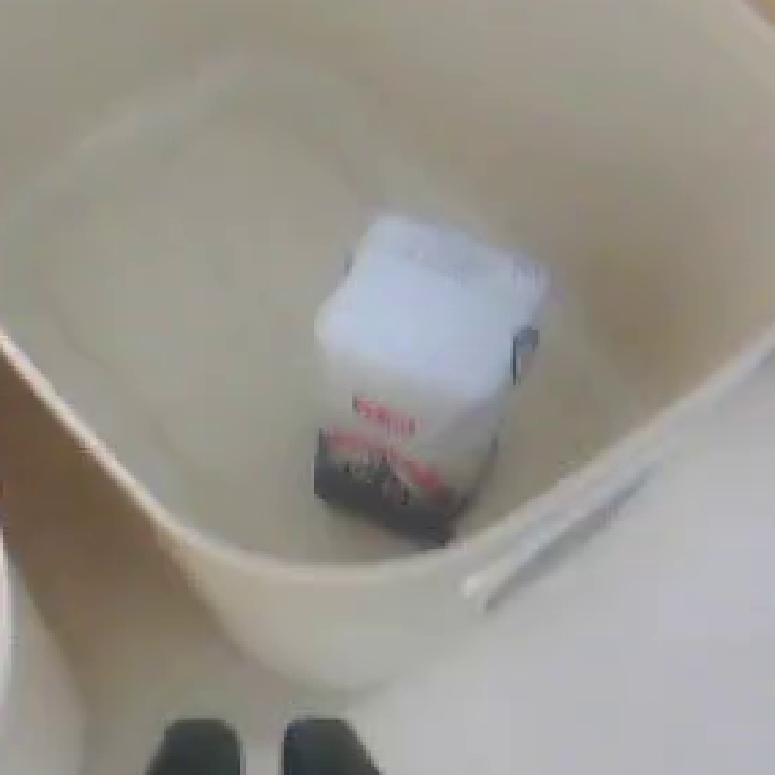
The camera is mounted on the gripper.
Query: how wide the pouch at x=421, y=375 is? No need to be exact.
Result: 51mm
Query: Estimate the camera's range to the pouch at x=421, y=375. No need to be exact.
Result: 325mm
